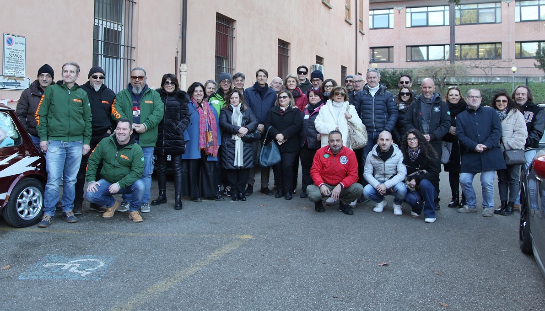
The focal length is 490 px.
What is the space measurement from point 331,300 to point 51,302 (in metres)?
2.14

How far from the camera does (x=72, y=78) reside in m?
6.09

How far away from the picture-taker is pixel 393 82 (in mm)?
42281

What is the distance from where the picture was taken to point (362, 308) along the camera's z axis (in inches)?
145

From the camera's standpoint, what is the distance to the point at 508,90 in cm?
3759

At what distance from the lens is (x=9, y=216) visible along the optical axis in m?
5.67

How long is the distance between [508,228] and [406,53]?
42.8 meters

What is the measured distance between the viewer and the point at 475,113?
715cm

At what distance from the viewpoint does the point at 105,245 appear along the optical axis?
525 centimetres

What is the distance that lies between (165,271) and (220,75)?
14.4 feet

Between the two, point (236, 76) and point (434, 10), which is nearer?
point (236, 76)

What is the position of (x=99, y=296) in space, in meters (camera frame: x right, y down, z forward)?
(-1.35, 1.10, 3.85)

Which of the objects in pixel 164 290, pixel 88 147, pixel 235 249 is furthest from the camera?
pixel 88 147

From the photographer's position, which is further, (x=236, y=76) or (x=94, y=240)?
(x=236, y=76)

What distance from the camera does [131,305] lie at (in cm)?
369

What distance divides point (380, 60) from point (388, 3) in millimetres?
5351

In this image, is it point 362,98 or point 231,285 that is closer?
point 231,285

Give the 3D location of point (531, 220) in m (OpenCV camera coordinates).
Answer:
(2.38, 0.59, 4.52)

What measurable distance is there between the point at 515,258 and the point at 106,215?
4881 mm

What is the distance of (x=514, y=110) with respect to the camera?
284 inches

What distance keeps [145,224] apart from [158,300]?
8.46 ft

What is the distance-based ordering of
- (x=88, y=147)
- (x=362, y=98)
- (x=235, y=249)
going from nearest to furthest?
(x=235, y=249), (x=88, y=147), (x=362, y=98)

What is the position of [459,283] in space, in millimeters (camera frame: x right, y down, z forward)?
(1609, 1104, 4238)
